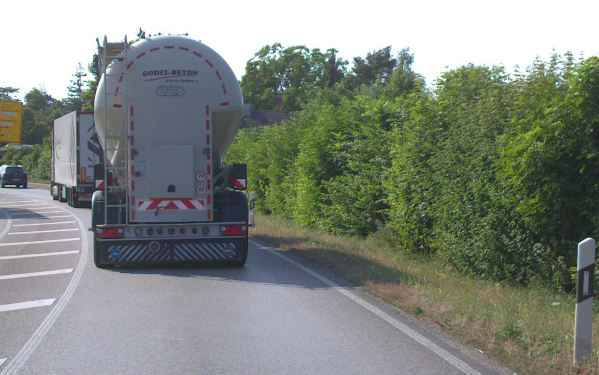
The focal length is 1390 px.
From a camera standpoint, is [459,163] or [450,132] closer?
[459,163]

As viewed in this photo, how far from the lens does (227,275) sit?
70.9 ft

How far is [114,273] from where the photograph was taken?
21.4 meters

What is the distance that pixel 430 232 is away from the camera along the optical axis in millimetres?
25974

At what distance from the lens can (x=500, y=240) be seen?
19886mm

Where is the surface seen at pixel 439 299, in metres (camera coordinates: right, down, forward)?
(1.65, 1.31, 16.50)

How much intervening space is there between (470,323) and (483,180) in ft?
25.0

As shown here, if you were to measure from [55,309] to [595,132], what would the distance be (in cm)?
699

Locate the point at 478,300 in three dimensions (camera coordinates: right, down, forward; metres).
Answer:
(2.13, 1.34, 16.72)

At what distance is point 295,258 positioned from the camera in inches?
990

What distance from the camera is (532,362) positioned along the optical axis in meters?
11.1

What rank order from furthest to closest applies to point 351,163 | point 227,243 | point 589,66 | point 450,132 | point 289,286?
point 351,163 → point 450,132 → point 227,243 → point 289,286 → point 589,66

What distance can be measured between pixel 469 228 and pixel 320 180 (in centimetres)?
1514

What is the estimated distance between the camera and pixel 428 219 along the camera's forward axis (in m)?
25.9

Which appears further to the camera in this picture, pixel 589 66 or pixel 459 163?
pixel 459 163

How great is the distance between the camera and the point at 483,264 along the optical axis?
21.1m

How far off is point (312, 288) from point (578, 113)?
419 centimetres

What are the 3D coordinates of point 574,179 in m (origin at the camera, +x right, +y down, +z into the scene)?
(3.49, -0.10, 17.78)

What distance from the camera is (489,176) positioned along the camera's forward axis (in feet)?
68.3

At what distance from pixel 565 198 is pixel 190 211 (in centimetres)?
660

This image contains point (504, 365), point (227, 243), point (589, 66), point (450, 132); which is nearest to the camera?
point (504, 365)

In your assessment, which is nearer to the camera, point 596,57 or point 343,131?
point 596,57

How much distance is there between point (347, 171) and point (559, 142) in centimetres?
1714
